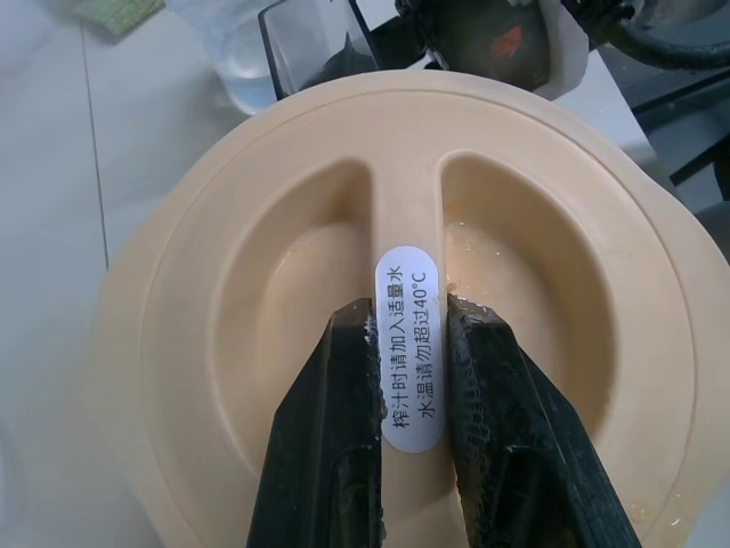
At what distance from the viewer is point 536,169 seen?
107 millimetres

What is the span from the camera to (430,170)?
0.106 meters

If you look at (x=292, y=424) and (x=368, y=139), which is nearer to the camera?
(x=292, y=424)

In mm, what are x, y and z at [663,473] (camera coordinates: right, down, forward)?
(57, 37, 84)

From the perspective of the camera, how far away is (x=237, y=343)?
0.109 meters

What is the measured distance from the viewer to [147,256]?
105 millimetres

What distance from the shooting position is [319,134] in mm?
113

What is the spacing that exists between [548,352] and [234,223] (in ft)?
0.258

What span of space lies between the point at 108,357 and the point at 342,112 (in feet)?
0.266

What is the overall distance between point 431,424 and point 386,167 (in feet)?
0.191

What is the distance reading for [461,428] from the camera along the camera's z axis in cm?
7.7

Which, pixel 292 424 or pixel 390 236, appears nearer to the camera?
pixel 292 424

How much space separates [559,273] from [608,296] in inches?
0.49

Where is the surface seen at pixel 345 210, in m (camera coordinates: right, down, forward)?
(-0.004, -0.017, 0.120)

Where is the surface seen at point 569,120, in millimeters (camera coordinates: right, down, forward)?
(52, -39, 112)

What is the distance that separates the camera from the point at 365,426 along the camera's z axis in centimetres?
6.2

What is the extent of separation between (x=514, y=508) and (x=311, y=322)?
0.222ft

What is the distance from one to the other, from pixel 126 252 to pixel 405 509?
8.6cm

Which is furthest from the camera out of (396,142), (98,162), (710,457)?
(98,162)

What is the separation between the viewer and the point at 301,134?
11.4 centimetres

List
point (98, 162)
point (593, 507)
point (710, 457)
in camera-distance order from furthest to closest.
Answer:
point (98, 162), point (710, 457), point (593, 507)

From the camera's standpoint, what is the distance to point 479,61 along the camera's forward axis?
0.552 feet

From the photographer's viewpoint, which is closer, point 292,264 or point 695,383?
point 695,383
